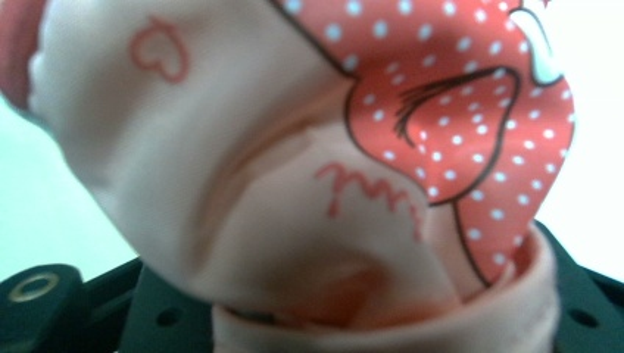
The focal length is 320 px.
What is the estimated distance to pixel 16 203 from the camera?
0.257 m

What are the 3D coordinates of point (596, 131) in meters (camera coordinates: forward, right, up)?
(0.295, 0.265, 0.042)

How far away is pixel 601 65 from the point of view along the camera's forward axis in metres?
0.318

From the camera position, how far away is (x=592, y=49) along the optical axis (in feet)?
1.061

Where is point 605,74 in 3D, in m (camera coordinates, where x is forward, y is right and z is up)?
(0.315, 0.291, 0.102)

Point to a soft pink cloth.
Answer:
[243,191]

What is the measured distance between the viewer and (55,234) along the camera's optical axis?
25.0 centimetres

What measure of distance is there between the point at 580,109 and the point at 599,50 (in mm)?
77

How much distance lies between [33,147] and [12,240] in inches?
3.09

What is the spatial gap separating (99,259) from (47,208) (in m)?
0.064

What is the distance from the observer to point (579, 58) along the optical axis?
0.320m

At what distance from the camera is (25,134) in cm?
27.5

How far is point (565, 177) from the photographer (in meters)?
0.280

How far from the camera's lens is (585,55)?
321 mm
